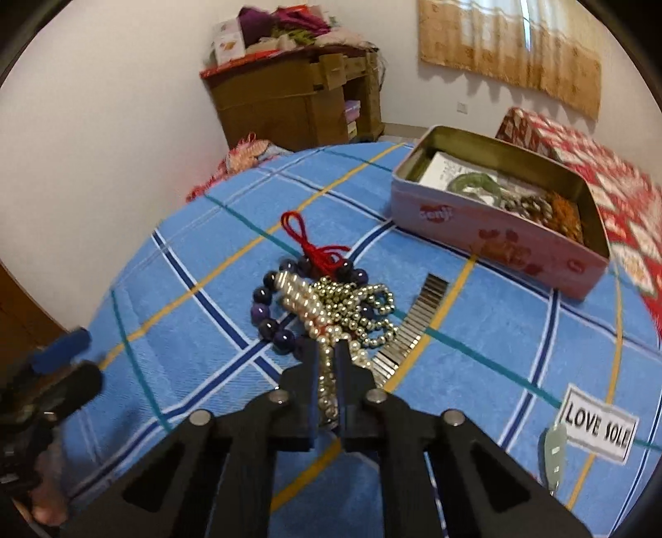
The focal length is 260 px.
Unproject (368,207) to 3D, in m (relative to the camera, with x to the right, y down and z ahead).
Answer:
(0.042, -0.069, 0.226)

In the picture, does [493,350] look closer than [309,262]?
Yes

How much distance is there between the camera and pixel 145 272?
208 mm

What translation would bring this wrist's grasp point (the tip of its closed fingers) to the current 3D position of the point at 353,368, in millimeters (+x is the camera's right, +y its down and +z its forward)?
(11, -3, -35)

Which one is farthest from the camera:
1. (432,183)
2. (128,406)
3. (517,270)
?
(432,183)

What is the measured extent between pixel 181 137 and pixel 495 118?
2.103 meters

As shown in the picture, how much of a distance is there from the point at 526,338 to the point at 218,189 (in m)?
0.345

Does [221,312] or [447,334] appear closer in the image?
[447,334]

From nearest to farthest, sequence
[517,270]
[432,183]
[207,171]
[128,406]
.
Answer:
1. [128,406]
2. [517,270]
3. [432,183]
4. [207,171]

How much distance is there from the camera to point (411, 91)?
1.471 metres

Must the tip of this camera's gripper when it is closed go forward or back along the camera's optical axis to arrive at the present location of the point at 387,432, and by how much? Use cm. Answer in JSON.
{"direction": "back", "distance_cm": 7.1}

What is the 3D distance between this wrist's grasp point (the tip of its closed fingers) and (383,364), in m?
0.035

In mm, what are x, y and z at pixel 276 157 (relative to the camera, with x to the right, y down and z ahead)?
(-211, -567, 1034)

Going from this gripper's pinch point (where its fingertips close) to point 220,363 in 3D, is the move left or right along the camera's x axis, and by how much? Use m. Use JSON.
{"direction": "left", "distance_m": 0.067}

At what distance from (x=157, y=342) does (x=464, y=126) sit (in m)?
2.226

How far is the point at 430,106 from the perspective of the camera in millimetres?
1502

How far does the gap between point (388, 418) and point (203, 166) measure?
54.29 inches

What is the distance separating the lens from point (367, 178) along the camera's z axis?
0.256 m

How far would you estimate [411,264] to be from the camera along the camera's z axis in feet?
0.587

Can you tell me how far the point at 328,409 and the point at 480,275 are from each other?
0.459 ft

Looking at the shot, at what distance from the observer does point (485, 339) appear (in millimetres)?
131

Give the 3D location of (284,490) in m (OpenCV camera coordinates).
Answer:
(-0.020, 0.105, 0.096)

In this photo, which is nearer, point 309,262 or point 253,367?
point 253,367

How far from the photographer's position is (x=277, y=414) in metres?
0.071

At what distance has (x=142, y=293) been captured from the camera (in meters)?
0.191

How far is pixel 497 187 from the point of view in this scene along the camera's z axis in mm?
184

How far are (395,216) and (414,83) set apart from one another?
2.006 m
